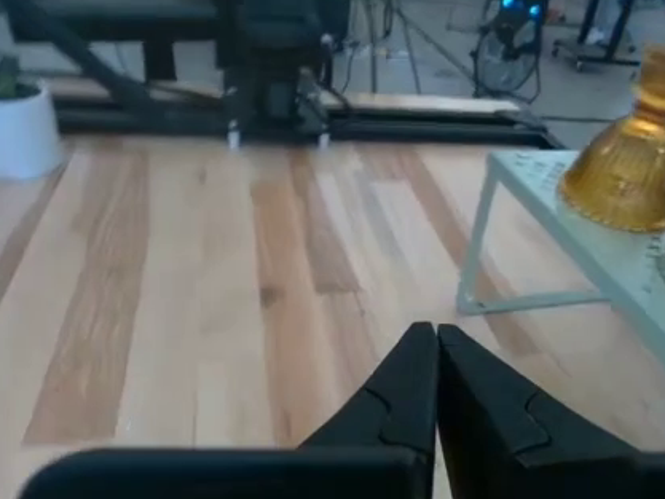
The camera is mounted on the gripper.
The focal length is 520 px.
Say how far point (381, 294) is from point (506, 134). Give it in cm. I'd say 38.2 centimeters.
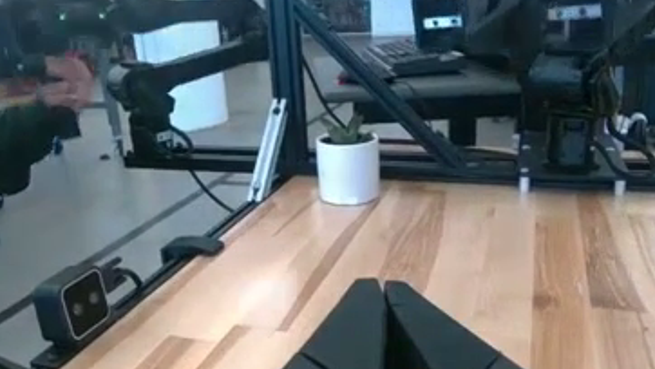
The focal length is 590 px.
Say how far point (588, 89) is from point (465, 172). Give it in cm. I'd say 16.8 centimeters.
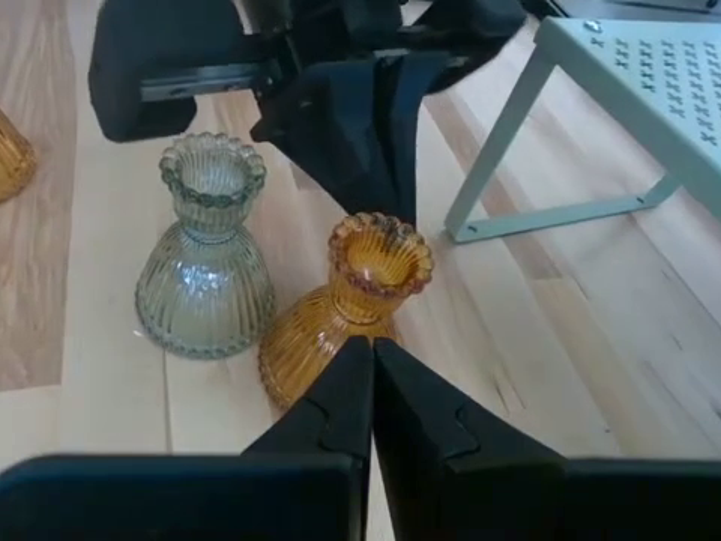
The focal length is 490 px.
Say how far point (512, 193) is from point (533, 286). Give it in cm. I'd say 8.5 centimeters.
